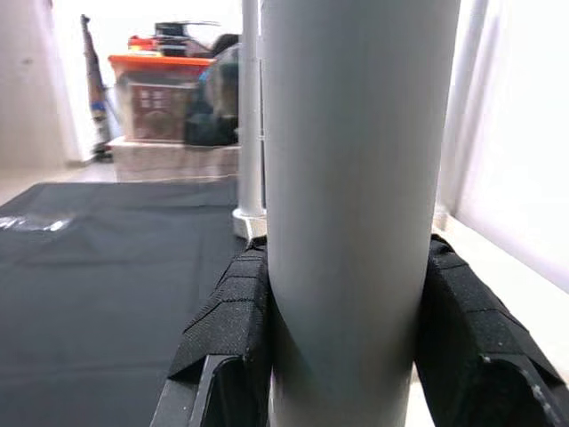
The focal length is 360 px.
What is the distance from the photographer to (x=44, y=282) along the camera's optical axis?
456 mm

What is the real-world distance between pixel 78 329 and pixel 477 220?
59.8 cm

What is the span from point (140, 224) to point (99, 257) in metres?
0.12

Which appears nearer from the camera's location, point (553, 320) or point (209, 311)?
point (209, 311)

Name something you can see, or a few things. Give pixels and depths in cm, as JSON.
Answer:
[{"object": "leg", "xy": [356, 197], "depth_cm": 6.0}]

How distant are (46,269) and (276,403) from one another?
51.6cm

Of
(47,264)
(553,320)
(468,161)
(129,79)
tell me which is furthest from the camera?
(129,79)

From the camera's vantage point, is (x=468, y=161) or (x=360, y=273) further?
(x=468, y=161)

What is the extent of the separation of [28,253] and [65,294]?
0.455ft

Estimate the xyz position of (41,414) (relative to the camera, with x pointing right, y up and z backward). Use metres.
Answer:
(-0.193, -0.164, -0.290)

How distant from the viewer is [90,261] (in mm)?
509

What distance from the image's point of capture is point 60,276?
472 mm

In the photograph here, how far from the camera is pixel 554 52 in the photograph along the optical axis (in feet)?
1.57

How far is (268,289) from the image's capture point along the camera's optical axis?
0.08 m

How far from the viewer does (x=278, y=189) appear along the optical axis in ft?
0.22

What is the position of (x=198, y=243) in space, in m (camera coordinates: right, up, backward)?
(-0.135, -0.055, -0.576)

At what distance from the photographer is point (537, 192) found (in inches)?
19.40

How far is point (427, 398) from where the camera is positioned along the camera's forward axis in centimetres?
7.4
